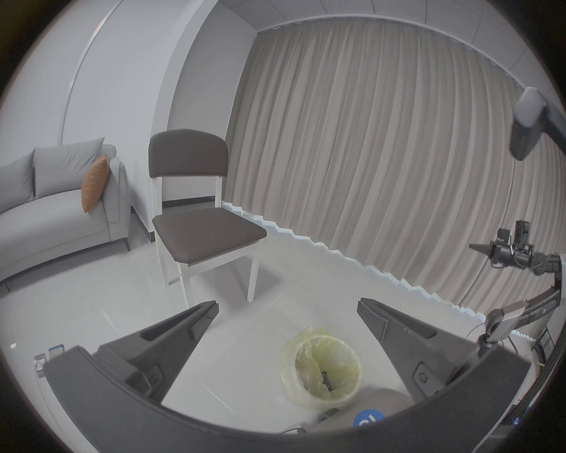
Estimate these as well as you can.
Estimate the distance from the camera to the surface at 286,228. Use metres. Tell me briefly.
Roughly 1.81 m from the viewpoint.
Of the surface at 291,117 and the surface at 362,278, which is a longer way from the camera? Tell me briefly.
The surface at 291,117.
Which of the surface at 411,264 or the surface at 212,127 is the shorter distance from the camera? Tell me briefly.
Looks like the surface at 411,264.
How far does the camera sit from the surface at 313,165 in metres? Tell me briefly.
The camera is 1.50 m from the surface at 313,165.
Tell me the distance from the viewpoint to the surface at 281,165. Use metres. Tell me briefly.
1.67 m, roughly.
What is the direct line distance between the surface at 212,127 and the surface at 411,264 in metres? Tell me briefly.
Straight line: 2.77 m.
